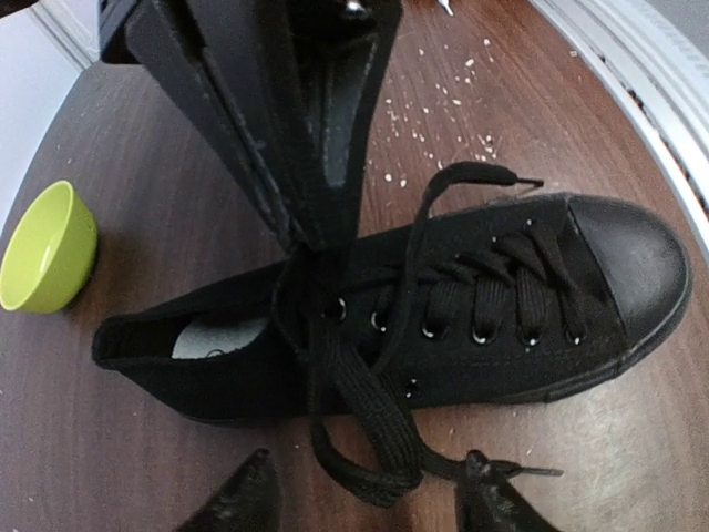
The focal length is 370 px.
Quick one, camera's view: which side of the black shoe at pixel x=533, y=298 is closer to the gripper, left or right? left
Suppose a fan blew on the green bowl at pixel x=50, y=263 from the side that faces away from the centre of the picture. Which way would it get pushed, right or left? right
If the green bowl at pixel x=50, y=263 were shoved to the left across the picture, would it head toward the edge or the middle? the edge
